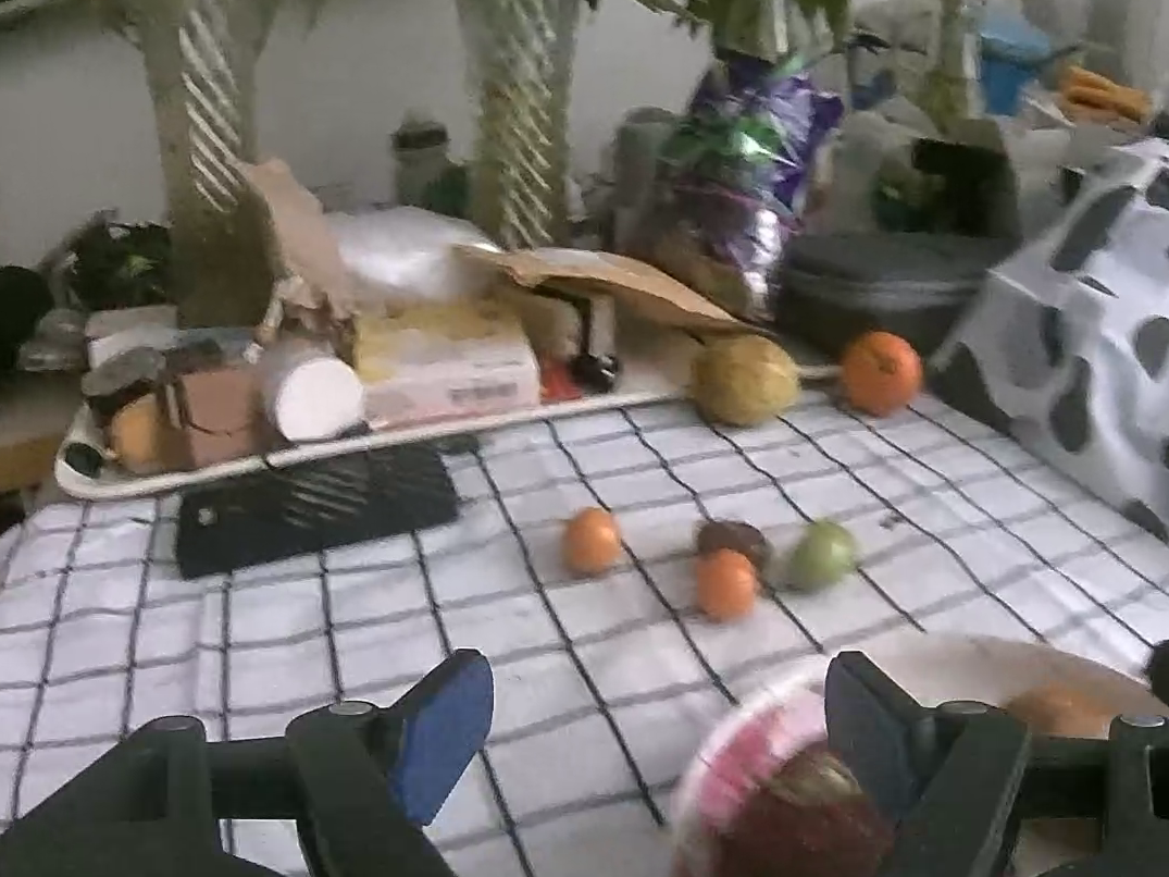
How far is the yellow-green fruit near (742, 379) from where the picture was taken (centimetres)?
approximately 45.9cm
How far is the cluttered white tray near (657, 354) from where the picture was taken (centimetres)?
approximately 54.9cm
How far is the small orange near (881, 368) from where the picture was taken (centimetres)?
approximately 48.1cm
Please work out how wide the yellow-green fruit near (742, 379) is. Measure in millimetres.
approximately 63mm
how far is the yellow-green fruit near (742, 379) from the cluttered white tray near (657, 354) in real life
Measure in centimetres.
approximately 10.6cm
